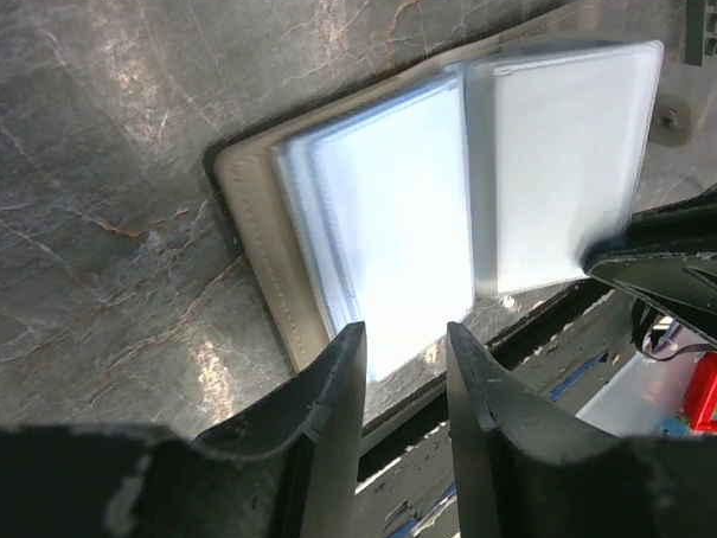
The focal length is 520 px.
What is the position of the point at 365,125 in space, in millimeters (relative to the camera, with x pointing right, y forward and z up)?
(2, 136, 38)

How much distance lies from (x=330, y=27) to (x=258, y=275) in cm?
6.7

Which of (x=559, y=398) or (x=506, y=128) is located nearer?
(x=506, y=128)

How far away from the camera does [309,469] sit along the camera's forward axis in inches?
2.47

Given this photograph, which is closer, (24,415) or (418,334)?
(24,415)

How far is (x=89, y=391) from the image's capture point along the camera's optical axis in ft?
0.426

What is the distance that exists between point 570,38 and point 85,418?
0.623ft

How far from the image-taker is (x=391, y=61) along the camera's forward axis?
0.480ft

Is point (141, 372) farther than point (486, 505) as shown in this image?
Yes

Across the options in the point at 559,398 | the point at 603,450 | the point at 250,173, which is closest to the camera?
the point at 603,450

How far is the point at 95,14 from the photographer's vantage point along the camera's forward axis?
0.100m

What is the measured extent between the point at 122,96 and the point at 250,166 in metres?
0.031

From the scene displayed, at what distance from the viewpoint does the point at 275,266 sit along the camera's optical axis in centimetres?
14.6

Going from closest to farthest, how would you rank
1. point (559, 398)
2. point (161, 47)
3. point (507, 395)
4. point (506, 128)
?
1. point (507, 395)
2. point (161, 47)
3. point (506, 128)
4. point (559, 398)

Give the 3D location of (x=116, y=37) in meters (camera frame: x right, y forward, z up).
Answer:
(-0.046, 0.103, 0.045)

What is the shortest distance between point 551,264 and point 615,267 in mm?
25

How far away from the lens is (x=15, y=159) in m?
0.101

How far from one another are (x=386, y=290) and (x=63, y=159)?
0.096 meters

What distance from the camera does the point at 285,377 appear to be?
171 mm

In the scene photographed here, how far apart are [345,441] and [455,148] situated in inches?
3.97

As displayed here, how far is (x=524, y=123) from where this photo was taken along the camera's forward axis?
0.156m

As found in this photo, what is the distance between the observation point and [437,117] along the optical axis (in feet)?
0.492

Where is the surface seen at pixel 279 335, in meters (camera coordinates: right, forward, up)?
(-0.024, 0.162, -0.021)
